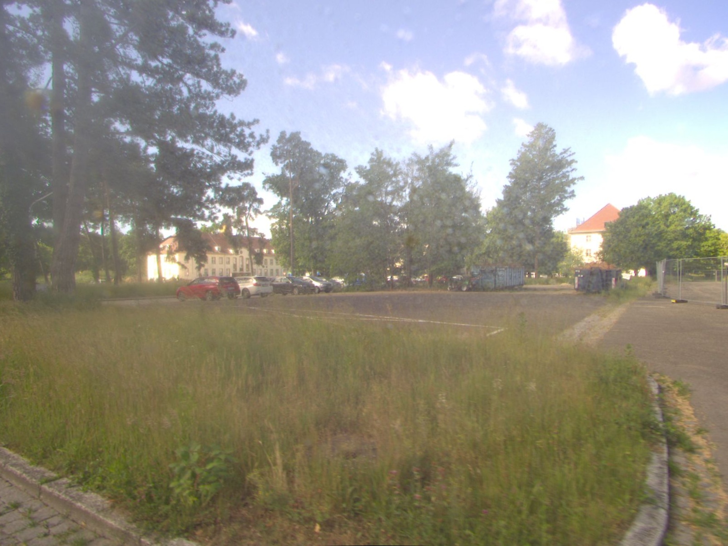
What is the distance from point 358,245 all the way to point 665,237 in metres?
56.3

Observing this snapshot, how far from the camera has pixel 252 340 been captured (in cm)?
630

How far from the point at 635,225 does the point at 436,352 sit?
7698 centimetres

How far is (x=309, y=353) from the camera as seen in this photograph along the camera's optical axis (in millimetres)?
5619

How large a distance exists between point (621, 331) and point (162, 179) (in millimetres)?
21002

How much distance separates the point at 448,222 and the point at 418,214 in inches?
83.9

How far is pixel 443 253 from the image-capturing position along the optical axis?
3243 cm

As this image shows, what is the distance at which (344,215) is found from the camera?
3336 cm

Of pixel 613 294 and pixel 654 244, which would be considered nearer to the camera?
pixel 613 294

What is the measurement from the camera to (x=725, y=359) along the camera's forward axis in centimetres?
768

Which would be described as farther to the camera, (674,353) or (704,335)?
(704,335)

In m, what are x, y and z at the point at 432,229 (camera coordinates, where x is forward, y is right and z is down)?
(33.06, 5.10, -3.12)

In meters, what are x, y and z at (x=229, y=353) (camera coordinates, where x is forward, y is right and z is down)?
(5.65, -1.69, 0.97)

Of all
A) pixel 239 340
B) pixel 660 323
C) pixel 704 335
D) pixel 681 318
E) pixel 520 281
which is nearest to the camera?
pixel 239 340

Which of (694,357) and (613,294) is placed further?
(613,294)

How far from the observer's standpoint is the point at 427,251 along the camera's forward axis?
32454 millimetres

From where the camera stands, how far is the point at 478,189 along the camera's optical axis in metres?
33.1

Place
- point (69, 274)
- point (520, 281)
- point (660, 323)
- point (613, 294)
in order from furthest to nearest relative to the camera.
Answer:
1. point (520, 281)
2. point (613, 294)
3. point (69, 274)
4. point (660, 323)

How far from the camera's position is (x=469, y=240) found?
1269 inches

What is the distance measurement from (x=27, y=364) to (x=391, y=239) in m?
27.4

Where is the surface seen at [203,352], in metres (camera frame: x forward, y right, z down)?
(5.82, -2.07, 0.99)

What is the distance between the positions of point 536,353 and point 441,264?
25369 millimetres

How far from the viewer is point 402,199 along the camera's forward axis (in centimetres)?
3306
